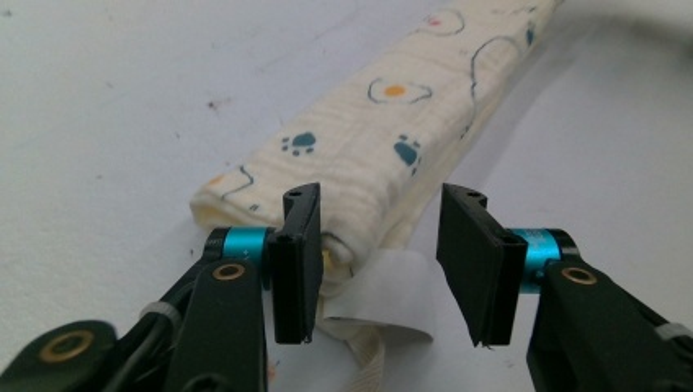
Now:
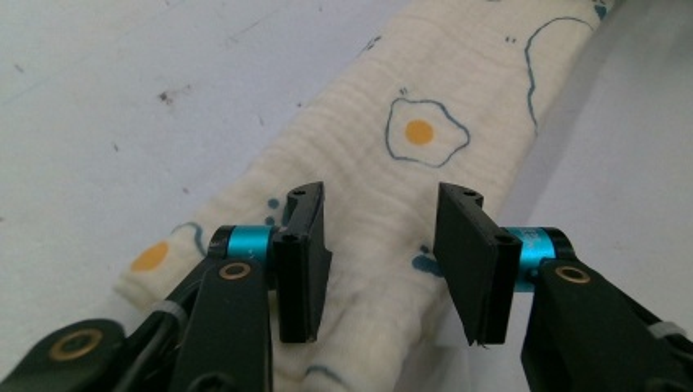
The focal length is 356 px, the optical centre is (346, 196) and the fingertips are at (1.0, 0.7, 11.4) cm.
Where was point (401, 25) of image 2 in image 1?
[380, 58]
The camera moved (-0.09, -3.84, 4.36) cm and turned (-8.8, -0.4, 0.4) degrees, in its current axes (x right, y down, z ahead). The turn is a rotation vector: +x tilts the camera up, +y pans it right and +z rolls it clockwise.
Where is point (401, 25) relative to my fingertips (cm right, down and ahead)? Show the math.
Match in image 1: (380, 58)
Lens distortion: small
Corrected for the turn = (380, 58) rotated by (8.8, 0.4, -0.4) degrees = (384, -10)
Disparity in y = -10 - 25 = -35 px
Pixels from centre = -10 - 196 = -206 px
Depth = (focal length * move down - pixels from centre * move ahead) / disparity = (356 * (-3.84) - (-206) * 4.36) / (-35) = (-1367.04 - (-898.16)) / (-35) = -468.88 / (-35) = 13.4 cm
Right of the camera = (x - centre x) * depth / focal length = (401 - 346) * 13.4 / 356 = 2.1 cm
Down from the camera = (y - centre y) * depth / focal length = (25 - 196) * 13.4 / 356 = -6.4 cm
From the fingertips = (right, down, depth) - fingertips = (2.1, -6.4, 13.4) - (1.0, 0.7, 11.4) = (1.1, -7.1, 2.0) cm
Between the fingers? no
